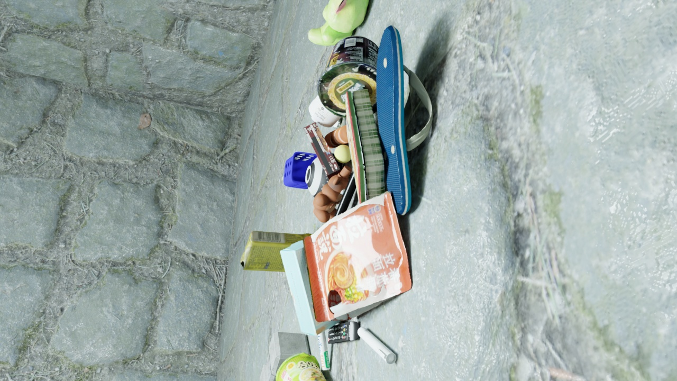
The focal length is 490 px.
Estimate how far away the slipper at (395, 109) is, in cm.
77.2
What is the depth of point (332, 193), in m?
1.014
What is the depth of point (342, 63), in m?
0.893
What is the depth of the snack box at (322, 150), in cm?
109.2
